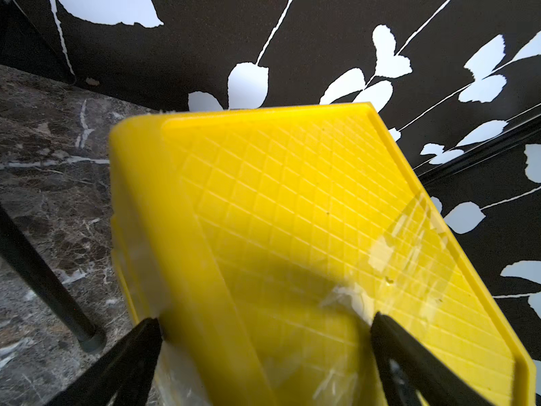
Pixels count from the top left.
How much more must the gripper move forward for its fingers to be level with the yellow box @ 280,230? Approx. 0.015 metres.
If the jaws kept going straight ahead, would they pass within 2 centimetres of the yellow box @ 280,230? No
